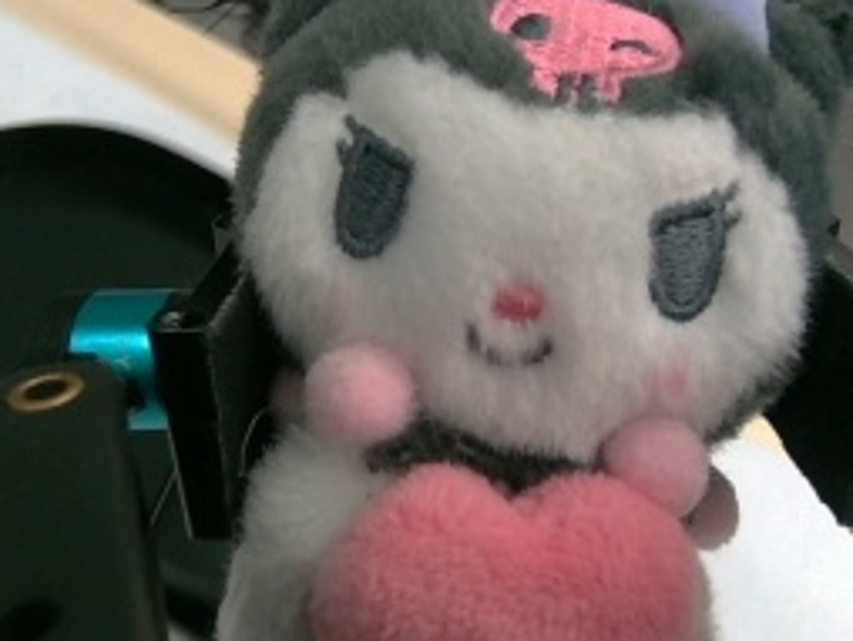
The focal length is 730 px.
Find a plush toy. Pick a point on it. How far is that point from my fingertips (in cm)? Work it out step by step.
Where the fingertips would meet: at (516, 327), depth: about 11.2 cm
Plush toy: at (535, 209), depth: about 7.1 cm
Forward = object depth - fingertip depth = 7.1 - 11.2 = -4.1 cm
Right of the fingertips: about -0.1 cm
Down from the fingertips: about -1.4 cm
Distance = sqrt(forward^2 + right^2 + down^2) = sqrt((-4.1)^2 + (-0.1)^2 + (-1.4)^2) = 4.3 cm
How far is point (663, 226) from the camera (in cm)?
7.2
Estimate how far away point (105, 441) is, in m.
0.063
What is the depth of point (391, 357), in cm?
7.6
